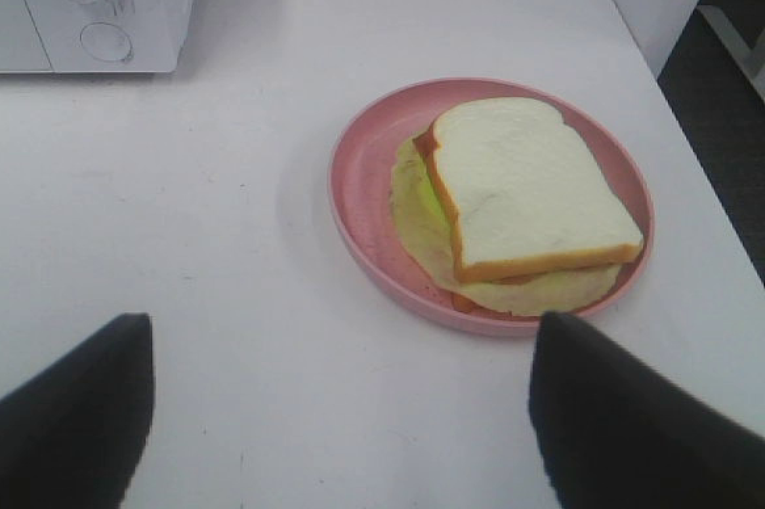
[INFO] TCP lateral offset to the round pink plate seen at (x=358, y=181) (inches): right by 0.6
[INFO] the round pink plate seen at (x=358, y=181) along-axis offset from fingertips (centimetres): 32.7
